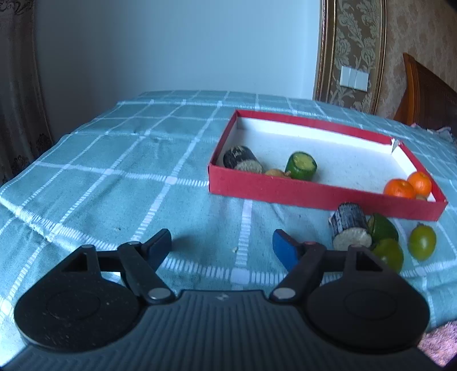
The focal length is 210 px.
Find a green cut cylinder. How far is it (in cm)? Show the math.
Position in the image: (301, 165)
Edges: (287, 161), (316, 171)
Size in the image = √((316 - 287)² + (171 - 161)²) = 31 px
Actual size ≈ 3.1 cm
Depth = focal length × actual size / size in the image = 210 × 3.1 / 31 = 21.0 cm
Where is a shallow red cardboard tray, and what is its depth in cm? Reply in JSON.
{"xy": [314, 194], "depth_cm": 18.3}
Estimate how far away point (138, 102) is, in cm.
51.5
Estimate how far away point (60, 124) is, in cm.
75.8
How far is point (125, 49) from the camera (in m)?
0.655
